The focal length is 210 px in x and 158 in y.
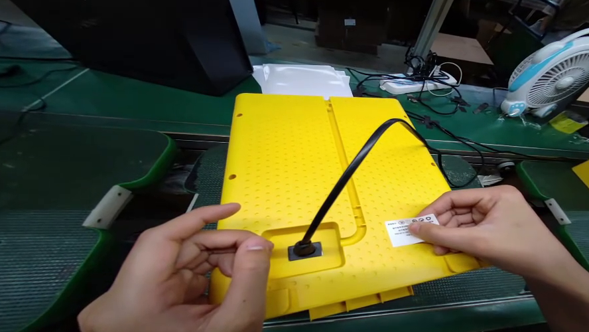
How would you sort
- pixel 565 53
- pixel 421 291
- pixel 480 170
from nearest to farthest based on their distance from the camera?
1. pixel 421 291
2. pixel 565 53
3. pixel 480 170

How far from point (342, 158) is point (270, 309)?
17.8 centimetres

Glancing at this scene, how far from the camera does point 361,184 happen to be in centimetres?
20.8

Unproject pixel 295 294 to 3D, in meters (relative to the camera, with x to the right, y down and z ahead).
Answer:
(0.000, 0.120, 0.150)

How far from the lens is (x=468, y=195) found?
0.136m

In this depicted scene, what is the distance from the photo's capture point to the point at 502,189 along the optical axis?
0.119 meters

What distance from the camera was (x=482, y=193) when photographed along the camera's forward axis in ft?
0.419

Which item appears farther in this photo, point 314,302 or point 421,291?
point 421,291

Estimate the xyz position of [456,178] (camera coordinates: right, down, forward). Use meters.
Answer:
(0.357, 0.033, 0.394)

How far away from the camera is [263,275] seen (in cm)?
13.0

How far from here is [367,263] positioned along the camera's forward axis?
0.152m

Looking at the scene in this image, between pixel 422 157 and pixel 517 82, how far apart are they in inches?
23.21

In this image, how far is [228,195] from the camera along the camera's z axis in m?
0.222

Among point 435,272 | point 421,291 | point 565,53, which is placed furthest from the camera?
point 565,53

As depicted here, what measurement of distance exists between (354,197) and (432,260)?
0.102m

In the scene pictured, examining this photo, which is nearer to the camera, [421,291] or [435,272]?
[435,272]

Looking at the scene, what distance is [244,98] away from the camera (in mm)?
328

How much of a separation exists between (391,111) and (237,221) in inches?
10.62

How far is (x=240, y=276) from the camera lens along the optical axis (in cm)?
13.0

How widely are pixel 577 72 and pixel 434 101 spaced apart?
373 millimetres

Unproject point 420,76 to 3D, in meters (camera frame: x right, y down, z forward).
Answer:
(0.368, -0.364, 0.588)

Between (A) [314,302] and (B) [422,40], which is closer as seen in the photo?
(A) [314,302]

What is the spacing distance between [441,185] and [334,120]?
0.173 m
